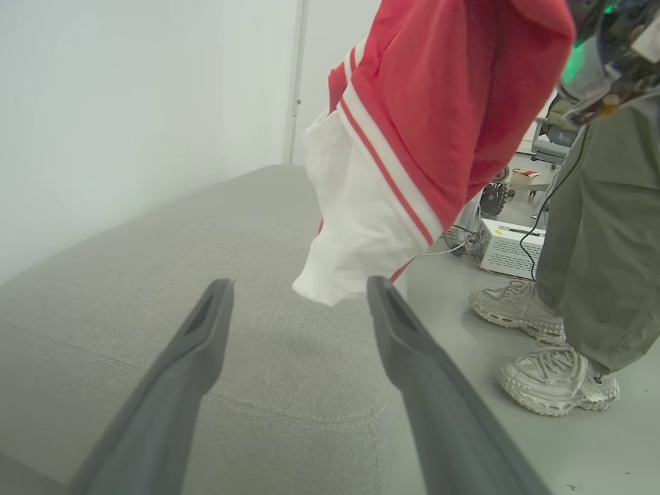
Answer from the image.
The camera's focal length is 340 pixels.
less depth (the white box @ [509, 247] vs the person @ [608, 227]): the person
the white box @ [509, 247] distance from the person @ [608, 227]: 686 mm
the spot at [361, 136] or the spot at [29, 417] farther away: the spot at [29, 417]
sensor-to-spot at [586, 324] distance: 693 mm
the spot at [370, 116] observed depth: 187 mm
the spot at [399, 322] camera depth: 88 mm
